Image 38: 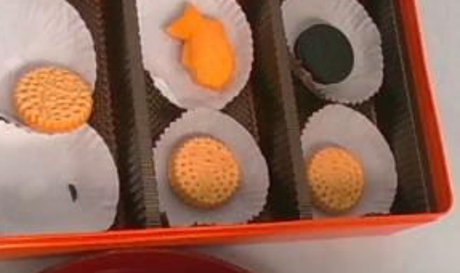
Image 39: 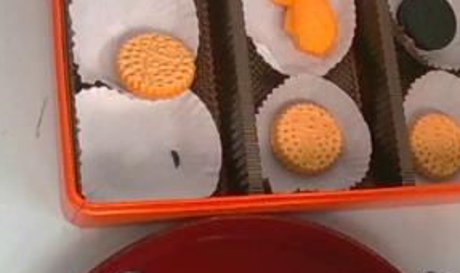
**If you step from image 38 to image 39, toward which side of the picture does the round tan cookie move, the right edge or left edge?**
right edge

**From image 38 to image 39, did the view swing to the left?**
yes

